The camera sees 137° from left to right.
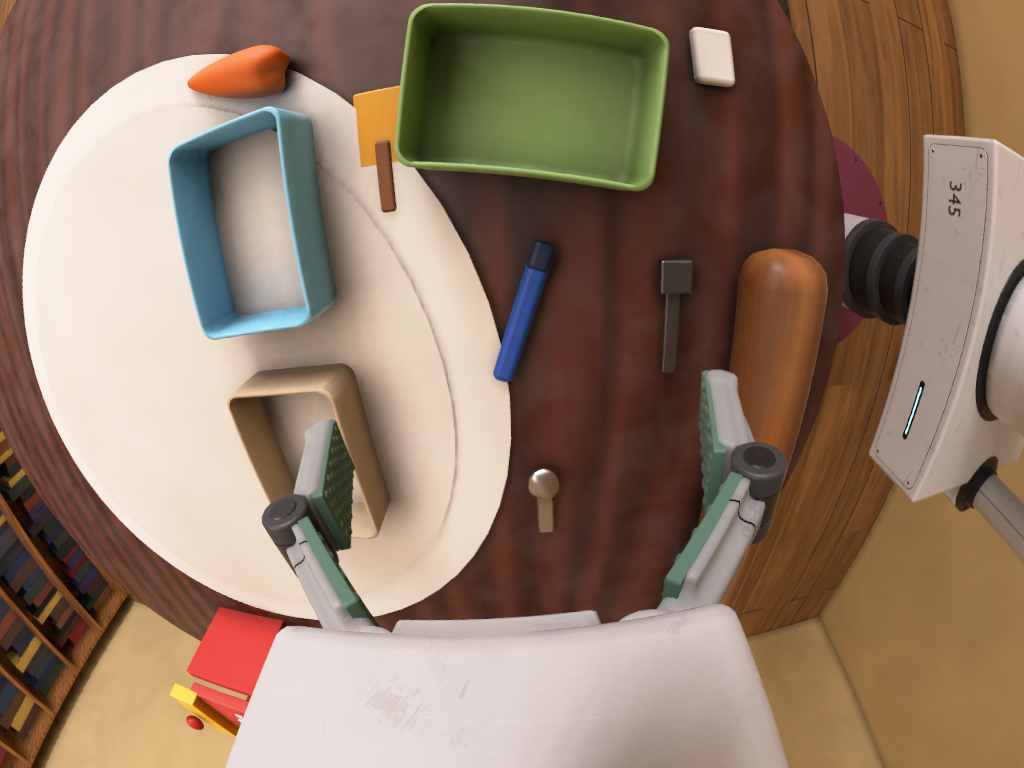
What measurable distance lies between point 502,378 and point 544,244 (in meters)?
0.090

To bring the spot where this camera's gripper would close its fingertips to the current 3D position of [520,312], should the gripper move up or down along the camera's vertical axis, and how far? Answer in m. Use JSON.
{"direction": "up", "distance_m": 0.058}

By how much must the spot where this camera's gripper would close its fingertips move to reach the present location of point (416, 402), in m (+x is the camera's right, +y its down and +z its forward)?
(-0.068, -0.002, 0.133)

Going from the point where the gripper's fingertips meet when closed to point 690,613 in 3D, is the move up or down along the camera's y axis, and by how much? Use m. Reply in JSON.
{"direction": "down", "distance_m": 0.019}

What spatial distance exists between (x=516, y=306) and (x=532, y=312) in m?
0.010

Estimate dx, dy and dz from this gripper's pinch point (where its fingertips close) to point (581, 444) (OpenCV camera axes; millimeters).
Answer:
(49, 30, 153)

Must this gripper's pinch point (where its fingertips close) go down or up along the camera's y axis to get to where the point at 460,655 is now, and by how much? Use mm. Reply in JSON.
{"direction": "down", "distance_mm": 24}

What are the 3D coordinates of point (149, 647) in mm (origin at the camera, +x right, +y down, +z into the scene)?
(-2306, 1676, 1642)

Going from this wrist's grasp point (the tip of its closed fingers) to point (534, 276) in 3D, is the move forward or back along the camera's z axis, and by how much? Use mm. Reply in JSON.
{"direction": "forward", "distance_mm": 89}

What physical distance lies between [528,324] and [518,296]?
1.9cm

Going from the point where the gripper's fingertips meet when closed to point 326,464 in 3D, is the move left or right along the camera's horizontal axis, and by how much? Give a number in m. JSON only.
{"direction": "left", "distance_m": 0.063}

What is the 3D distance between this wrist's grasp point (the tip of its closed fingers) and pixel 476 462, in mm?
166

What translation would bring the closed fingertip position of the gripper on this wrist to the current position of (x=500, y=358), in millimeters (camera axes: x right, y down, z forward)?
(-9, -31, 114)

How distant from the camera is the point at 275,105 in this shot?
0.661ft

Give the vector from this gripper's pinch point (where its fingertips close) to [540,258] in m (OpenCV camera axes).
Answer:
(0.015, -0.088, 0.083)

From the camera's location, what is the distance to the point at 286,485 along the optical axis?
1.036ft

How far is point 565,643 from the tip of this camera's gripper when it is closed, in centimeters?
10.8

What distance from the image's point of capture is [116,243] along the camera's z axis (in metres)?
0.233

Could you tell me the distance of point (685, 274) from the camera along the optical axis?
243mm

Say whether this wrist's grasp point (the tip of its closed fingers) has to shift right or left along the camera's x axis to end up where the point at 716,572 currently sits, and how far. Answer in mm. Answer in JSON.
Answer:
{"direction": "right", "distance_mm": 42}
